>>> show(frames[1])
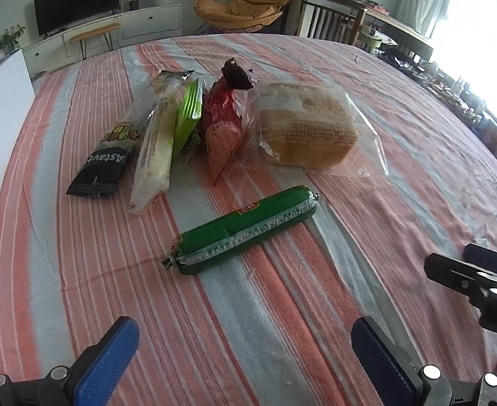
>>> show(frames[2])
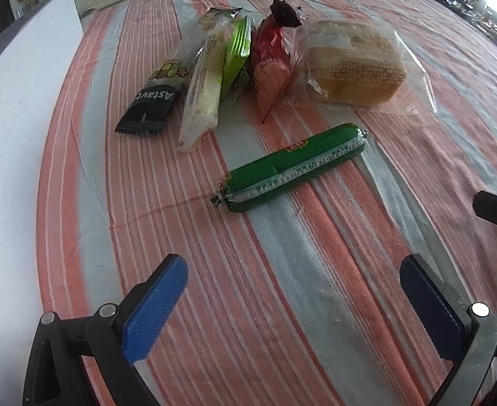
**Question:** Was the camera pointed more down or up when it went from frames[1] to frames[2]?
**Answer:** down

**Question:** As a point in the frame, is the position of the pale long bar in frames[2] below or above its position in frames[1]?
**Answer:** above

